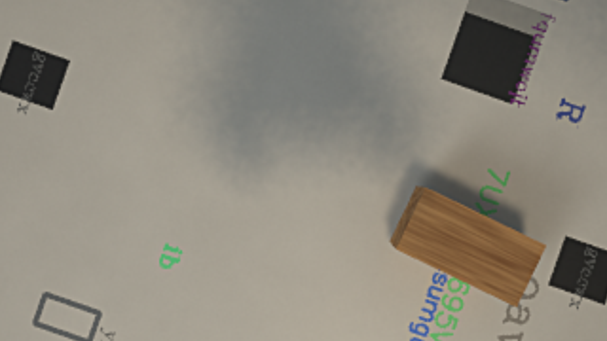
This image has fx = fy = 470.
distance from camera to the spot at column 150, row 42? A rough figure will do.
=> 25 cm
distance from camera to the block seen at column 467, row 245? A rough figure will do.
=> 22 cm
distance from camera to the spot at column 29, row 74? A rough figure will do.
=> 26 cm
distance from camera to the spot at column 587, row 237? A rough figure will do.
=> 24 cm
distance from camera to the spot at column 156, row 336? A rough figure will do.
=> 25 cm
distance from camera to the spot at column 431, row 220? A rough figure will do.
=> 22 cm
